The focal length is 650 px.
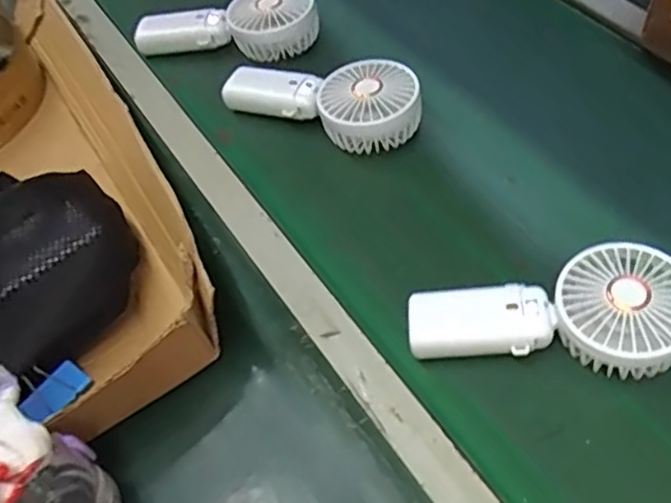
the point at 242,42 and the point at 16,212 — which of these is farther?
the point at 242,42

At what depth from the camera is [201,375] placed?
1.446 ft

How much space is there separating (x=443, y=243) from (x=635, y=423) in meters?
0.212

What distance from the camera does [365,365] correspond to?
1.423 feet

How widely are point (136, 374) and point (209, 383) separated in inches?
2.32

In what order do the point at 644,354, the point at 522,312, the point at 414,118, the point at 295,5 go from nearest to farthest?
1. the point at 644,354
2. the point at 522,312
3. the point at 414,118
4. the point at 295,5

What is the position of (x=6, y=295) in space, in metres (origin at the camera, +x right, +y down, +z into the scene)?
(-0.210, 0.029, 0.438)

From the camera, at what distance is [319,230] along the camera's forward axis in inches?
22.68

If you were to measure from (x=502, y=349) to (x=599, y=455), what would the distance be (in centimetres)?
8.7

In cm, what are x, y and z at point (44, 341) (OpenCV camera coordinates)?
(-17.7, 5.5, 41.5)

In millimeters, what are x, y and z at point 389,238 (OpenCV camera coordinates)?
(47, -11, 559)

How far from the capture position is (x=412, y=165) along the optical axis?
56.5cm

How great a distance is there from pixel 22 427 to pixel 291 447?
15.9 centimetres

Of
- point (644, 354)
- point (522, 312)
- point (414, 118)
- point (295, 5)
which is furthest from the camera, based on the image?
point (295, 5)

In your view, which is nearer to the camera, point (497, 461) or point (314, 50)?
point (497, 461)

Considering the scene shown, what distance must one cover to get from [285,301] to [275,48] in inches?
11.78

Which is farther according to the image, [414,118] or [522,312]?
[414,118]

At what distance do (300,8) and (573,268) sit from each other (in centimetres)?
38.0

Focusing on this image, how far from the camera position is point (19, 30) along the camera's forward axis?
0.679 m

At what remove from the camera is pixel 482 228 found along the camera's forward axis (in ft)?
1.747

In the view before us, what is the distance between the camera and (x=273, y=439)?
40.9cm

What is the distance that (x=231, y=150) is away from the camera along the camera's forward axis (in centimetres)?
61.2

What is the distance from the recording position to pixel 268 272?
0.488m
